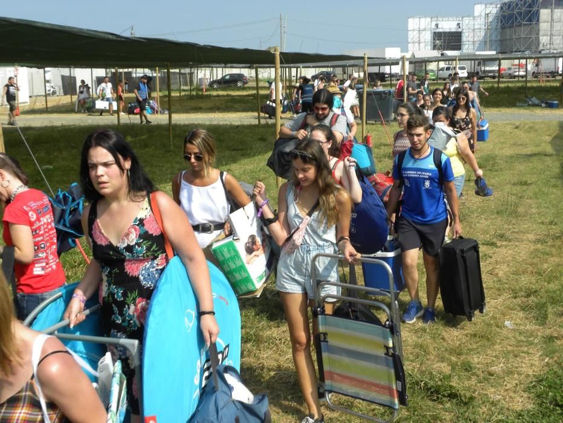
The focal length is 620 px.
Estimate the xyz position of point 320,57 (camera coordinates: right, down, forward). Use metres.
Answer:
(1.18, -4.67, 18.94)

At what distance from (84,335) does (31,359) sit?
795 mm

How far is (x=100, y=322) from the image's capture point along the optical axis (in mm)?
3016

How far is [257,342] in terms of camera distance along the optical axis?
5.15 m

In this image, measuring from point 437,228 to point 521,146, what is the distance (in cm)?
1276

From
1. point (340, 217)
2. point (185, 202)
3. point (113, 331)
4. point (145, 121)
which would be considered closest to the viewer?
point (113, 331)

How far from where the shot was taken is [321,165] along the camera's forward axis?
12.2ft

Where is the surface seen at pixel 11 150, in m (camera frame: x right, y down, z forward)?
(-7.16, -1.61, 16.48)

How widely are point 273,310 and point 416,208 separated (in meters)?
1.67

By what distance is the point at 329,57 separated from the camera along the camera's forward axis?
19.3 metres

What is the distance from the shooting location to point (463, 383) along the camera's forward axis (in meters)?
4.41

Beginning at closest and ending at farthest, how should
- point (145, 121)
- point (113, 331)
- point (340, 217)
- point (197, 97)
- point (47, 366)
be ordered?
point (47, 366) < point (113, 331) < point (340, 217) < point (145, 121) < point (197, 97)

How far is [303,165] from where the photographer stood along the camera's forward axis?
3699 mm

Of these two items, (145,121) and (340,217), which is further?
(145,121)

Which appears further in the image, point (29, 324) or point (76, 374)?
point (29, 324)

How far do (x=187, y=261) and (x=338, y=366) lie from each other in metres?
1.33

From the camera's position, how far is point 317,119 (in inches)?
246

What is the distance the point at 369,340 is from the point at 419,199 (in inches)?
77.6

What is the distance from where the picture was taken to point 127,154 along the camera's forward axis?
2.79 meters

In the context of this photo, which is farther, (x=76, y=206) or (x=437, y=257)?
(x=437, y=257)

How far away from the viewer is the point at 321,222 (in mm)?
3771

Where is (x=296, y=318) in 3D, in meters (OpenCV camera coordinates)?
(0.09, 0.64, 3.74)

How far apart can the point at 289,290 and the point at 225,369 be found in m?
1.02
